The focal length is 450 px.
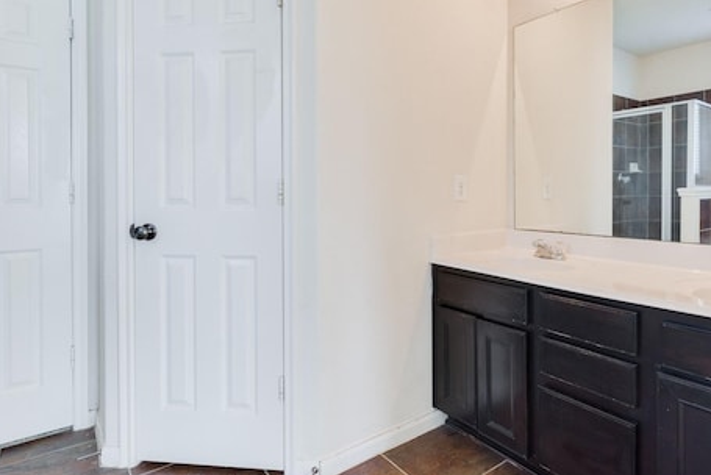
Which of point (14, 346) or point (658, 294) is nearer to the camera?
point (658, 294)

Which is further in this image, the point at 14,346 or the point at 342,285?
the point at 14,346

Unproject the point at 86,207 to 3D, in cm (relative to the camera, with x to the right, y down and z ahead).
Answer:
(-122, -15, 227)

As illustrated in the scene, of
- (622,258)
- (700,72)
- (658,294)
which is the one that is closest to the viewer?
(658,294)

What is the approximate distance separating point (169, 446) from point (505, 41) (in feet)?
7.85

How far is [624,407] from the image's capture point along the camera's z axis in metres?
1.34

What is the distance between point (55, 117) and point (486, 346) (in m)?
2.13

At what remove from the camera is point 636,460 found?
1.32m

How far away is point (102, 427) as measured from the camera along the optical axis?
2153 mm

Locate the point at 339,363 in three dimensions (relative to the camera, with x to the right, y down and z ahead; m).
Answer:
(-0.05, 0.50, 1.88)

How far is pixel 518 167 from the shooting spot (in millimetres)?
2250

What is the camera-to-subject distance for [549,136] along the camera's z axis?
2.12 m

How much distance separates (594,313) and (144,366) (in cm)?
170

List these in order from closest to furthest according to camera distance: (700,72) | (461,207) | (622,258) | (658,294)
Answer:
(658,294)
(700,72)
(622,258)
(461,207)

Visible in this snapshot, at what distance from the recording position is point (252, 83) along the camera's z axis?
1766 mm

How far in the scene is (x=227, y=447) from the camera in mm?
1916

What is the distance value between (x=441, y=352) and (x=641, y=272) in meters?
0.92

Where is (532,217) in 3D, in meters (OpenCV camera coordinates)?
(0.90, -0.10, 2.20)

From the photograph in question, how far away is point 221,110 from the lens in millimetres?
1801

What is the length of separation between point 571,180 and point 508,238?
44 centimetres

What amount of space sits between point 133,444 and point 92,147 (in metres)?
1.28

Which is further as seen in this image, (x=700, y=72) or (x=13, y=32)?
(x=13, y=32)

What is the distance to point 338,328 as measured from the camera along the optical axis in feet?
6.10
